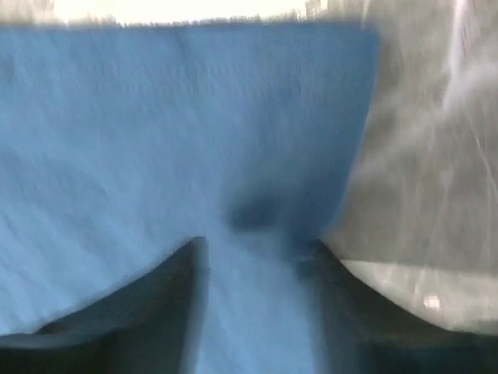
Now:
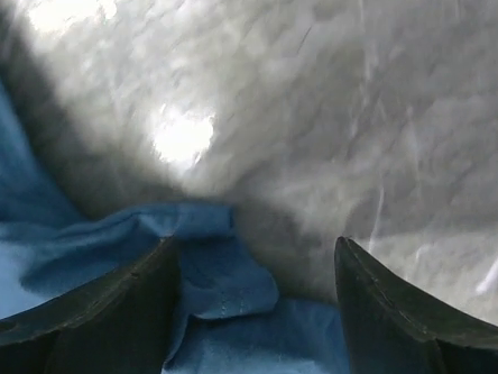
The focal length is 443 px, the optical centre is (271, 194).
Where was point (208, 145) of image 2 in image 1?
out of view
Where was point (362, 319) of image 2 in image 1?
on the gripper
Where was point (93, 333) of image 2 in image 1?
on the gripper
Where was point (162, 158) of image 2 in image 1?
out of view
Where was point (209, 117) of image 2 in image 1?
out of view
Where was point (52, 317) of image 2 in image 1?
on the gripper
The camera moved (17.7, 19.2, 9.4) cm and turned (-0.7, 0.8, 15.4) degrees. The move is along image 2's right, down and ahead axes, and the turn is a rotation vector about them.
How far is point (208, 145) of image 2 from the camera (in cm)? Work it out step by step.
In image 1: out of view, so can't triangulate
Depth by eye ≈ 14.4 cm
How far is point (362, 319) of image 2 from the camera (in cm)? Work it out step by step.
In image 1: it moves with the camera, so can't triangulate
Depth by eye ≈ 10.2 cm
